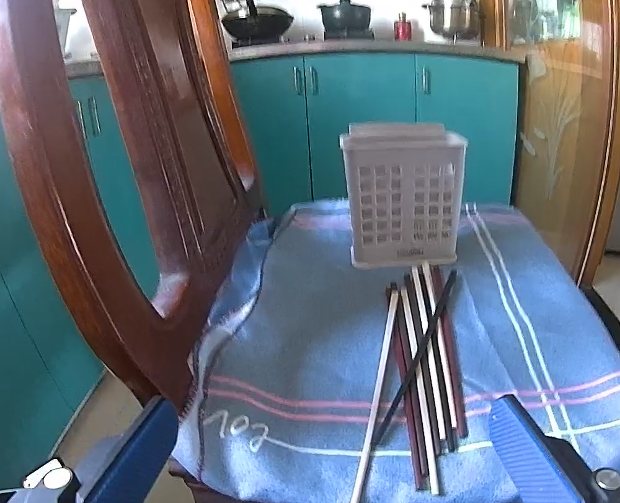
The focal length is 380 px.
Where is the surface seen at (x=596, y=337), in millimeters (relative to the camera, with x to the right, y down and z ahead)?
(270, 74, 277)

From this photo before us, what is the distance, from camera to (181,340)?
0.250 metres

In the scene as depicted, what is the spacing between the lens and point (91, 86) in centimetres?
78.8

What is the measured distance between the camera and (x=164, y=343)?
0.749 ft

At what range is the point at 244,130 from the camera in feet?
1.723

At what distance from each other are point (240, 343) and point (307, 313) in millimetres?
83

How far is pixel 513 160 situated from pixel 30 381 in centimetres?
174.4

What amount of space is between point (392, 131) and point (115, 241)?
0.360m

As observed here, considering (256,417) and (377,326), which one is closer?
(256,417)

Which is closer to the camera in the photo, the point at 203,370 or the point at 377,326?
the point at 203,370

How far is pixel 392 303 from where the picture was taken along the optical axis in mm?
382

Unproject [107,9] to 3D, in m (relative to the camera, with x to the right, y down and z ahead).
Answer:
(-0.154, -0.188, 0.216)

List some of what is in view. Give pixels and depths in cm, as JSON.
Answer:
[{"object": "blue striped cloth", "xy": [299, 352], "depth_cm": 33.3}]

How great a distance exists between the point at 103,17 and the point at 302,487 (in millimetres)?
364

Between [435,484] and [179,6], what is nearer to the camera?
[435,484]

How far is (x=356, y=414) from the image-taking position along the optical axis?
264 mm

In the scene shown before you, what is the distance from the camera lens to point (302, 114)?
1422mm

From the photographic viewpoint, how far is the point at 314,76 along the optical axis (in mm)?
1349
